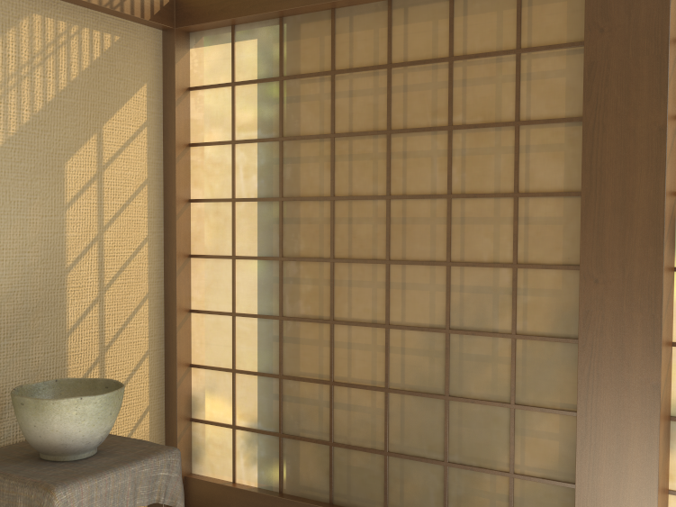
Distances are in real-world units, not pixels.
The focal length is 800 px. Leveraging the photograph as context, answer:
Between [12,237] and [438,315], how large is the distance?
1.60 m

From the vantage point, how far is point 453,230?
294 centimetres

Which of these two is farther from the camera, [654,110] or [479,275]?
[479,275]

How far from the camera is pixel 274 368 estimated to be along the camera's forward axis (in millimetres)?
3395

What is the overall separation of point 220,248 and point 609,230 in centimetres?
170

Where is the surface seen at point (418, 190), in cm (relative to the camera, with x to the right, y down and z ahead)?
(30, -24, 301)

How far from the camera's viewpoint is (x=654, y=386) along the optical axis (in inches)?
98.1

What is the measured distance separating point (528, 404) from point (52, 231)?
1.90 m

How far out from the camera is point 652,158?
8.14 feet

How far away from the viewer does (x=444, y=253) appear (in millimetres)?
2964

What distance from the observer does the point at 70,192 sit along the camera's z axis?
3151 mm

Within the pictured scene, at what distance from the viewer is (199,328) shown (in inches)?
142

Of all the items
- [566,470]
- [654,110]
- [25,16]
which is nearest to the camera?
[654,110]

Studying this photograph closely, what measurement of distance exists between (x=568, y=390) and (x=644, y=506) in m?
0.44

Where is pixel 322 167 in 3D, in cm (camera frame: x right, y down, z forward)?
(-6, -35, 324)

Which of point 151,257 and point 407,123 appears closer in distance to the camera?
point 407,123

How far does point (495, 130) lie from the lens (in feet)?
9.34

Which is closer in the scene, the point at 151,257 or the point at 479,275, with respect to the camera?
the point at 479,275

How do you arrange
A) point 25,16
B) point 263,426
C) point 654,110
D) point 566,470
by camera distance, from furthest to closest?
1. point 263,426
2. point 25,16
3. point 566,470
4. point 654,110

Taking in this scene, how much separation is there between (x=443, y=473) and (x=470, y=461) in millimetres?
125

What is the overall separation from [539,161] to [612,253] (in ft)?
1.39

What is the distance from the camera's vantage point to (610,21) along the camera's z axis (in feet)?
8.32

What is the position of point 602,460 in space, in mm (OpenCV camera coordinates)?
(862, 674, 2581)
